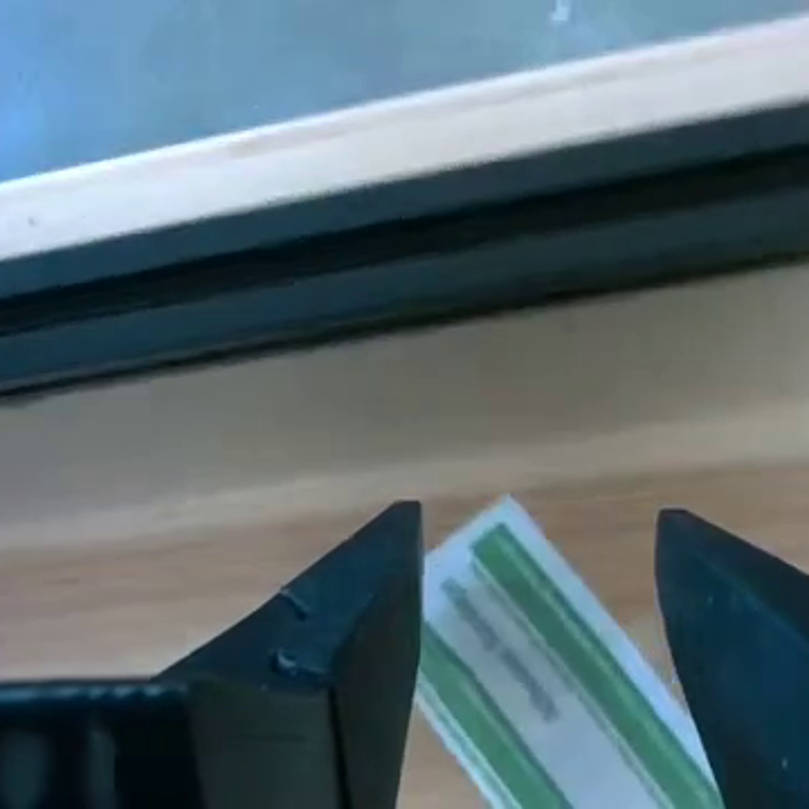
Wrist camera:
Were the photo reflected across its horizontal midline, where would the narrow green-and-white strip end up, left or right? Answer in JSON.
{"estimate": "right"}
Does the right side of the frame lie nearer to the narrow green-and-white strip than the left side does? Answer in JSON.
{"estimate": "yes"}
